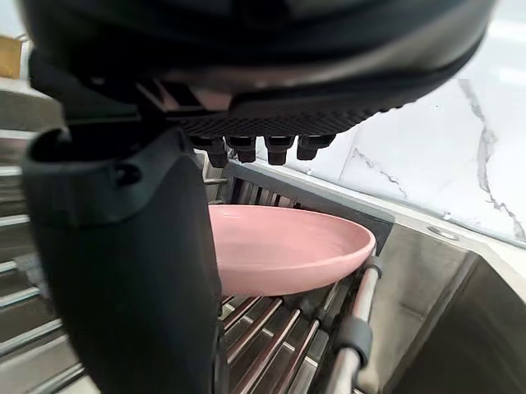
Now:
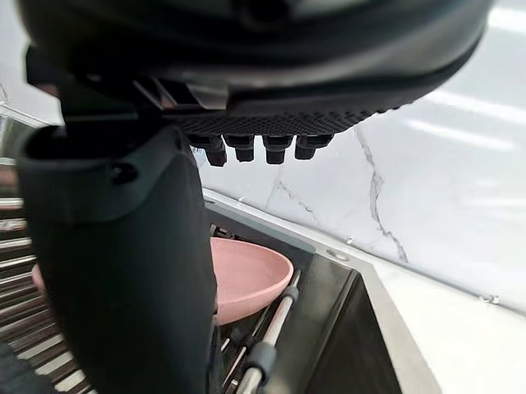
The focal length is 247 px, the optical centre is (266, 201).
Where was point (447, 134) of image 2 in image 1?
out of view
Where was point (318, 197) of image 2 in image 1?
[405, 165]
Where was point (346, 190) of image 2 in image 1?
[443, 154]
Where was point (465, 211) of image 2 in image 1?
out of view
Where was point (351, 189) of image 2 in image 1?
[450, 152]
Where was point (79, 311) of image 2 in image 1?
on the gripper
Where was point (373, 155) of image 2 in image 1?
[481, 106]
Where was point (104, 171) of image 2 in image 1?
on the gripper
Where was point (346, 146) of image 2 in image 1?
[444, 98]
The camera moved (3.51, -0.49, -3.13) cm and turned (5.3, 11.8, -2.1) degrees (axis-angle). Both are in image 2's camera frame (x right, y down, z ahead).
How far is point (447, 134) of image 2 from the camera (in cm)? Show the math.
Match in image 1: out of view, so can't triangulate
Depth ≈ 37.5 cm
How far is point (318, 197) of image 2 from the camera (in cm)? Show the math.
Match in image 1: (405, 165)
Lens distortion: small
Without the rotation = (405, 165) rotated by (-5.3, -11.8, 2.1) degrees = (344, 194)
Parallax in x = 344 - 318 = 26 px
Pixels from centre = 344 - 266 = 78 px
Depth = (focal length * move right - pixels from centre * move ahead) / parallax = (247 * 3.51 - 78 * (-3.13)) / 26 = (866.97 - (-244.14)) / 26 = 1111.11 / 26 = 42.7 cm
